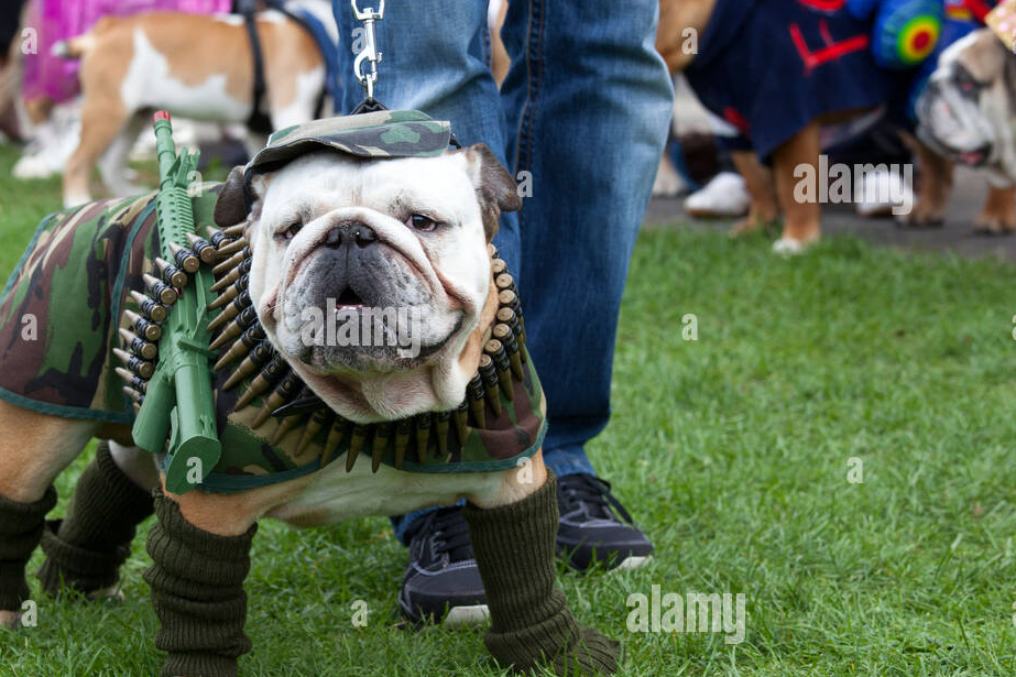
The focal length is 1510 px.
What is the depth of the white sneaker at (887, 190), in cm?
543.0
